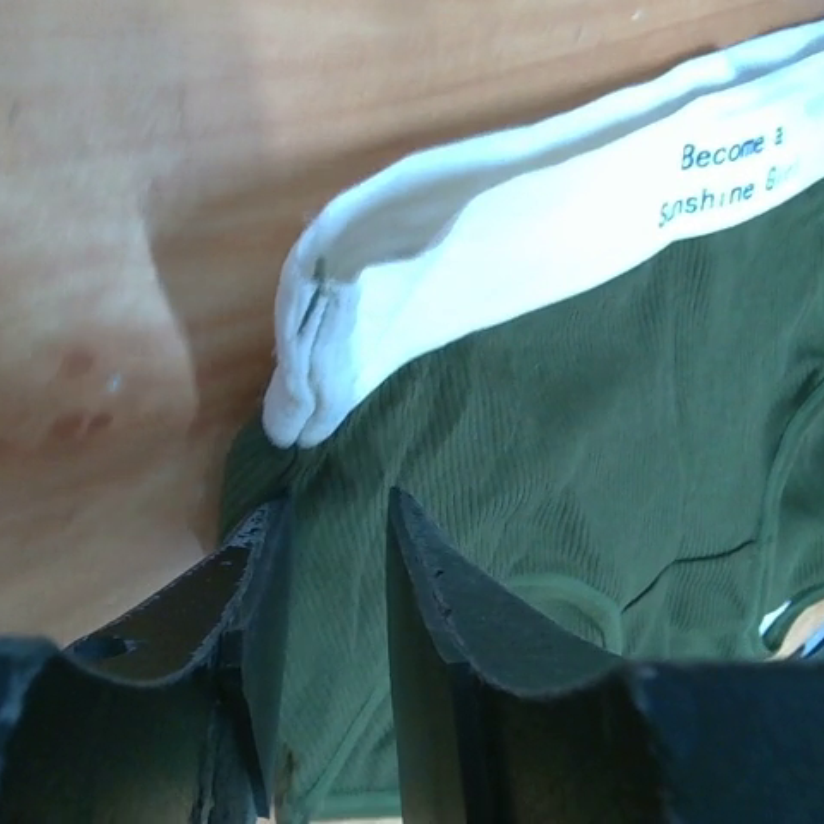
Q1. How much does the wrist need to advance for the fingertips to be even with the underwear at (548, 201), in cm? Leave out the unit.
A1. 6.0

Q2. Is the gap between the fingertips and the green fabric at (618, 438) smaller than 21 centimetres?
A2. yep

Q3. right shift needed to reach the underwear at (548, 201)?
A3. yep

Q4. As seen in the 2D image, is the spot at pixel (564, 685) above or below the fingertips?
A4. below

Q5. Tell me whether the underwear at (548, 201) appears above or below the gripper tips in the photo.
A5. above

